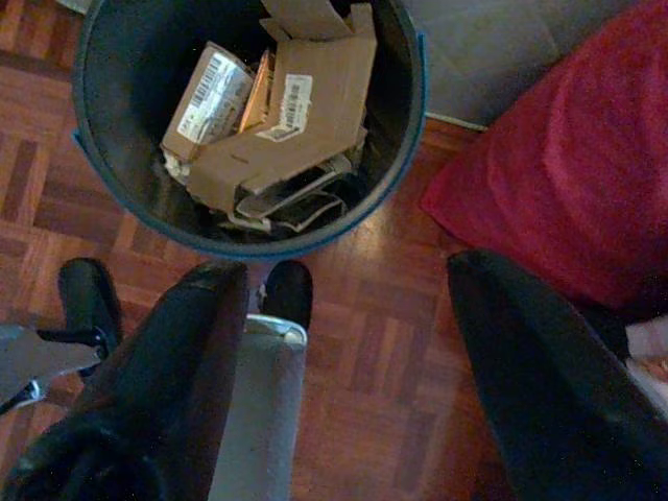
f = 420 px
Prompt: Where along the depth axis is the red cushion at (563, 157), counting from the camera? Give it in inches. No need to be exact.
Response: 14in

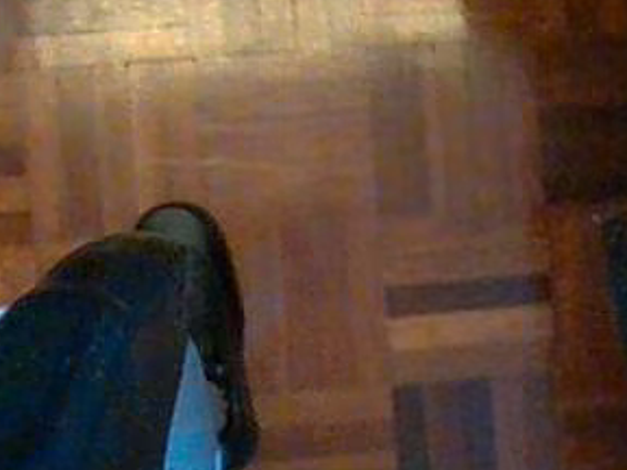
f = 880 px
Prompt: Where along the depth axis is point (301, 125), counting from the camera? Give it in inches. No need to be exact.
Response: 26in

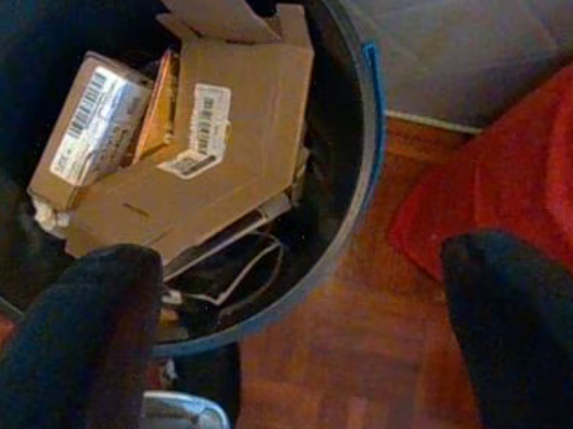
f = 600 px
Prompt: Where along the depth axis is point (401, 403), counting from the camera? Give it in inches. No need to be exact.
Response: 26in

